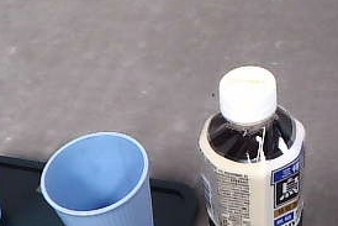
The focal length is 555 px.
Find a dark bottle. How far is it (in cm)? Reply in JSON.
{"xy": [256, 194], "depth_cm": 32.3}
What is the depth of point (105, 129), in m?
0.604
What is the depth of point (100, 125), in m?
0.610
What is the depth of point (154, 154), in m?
0.564
